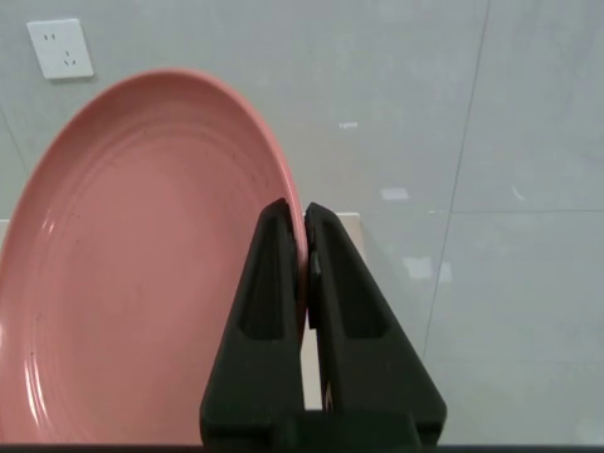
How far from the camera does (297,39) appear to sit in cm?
58.2

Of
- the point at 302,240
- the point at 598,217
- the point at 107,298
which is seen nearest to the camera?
the point at 302,240

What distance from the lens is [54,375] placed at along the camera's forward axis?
16.4 cm

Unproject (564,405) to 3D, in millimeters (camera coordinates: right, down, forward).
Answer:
(612, 421, 1008)

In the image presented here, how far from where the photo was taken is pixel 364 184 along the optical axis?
709 mm

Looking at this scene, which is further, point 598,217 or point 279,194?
point 598,217

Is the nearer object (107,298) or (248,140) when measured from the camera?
(248,140)

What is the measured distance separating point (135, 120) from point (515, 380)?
1.046 m

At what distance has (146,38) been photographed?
0.583 m

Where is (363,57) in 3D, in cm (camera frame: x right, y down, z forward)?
(8.5, -24.3, 59.4)

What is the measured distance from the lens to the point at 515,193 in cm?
70.5

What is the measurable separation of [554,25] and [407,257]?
415 millimetres

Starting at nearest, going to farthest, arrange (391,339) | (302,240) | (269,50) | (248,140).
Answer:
(391,339), (302,240), (248,140), (269,50)

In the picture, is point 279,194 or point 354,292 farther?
point 279,194

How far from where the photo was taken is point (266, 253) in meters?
0.099

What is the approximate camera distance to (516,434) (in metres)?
1.071

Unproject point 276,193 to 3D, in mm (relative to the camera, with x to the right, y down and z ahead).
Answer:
(-9, -10, 127)

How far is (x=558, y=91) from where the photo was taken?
0.612 metres

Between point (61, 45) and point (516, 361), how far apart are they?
3.462 ft

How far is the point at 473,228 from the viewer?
0.745m

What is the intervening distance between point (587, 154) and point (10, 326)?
76.4 centimetres

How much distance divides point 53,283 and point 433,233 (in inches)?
26.64

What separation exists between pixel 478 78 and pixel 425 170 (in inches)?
6.09
